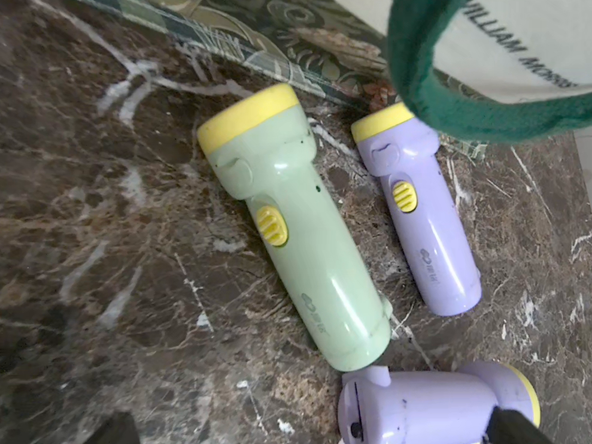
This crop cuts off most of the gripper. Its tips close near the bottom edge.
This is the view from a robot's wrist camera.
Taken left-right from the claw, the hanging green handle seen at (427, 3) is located 2.4 cm to the right.
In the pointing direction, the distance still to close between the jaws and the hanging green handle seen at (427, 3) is 2.8 cm.
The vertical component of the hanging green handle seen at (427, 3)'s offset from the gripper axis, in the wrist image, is 8.6 cm up.
